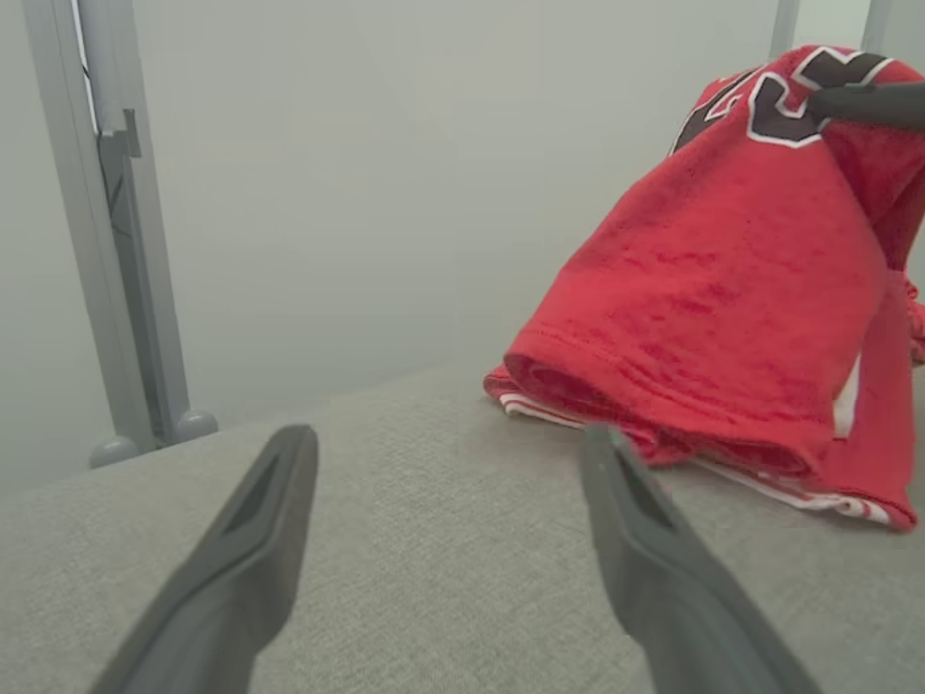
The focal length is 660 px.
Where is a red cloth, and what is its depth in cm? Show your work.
Location: (729, 296)
Edges: (698, 458), (806, 47)
Size in the image = sqrt((806 - 698)^2 + (458 - 47)^2) = 425 px
True size ≈ 19.7 cm
Distance from the camera = focal length * true size / size in the image = 660 * 19.7 / 425 = 30.6 cm
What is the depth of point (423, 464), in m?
0.296
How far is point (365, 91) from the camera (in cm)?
57.7
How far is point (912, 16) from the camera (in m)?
0.872
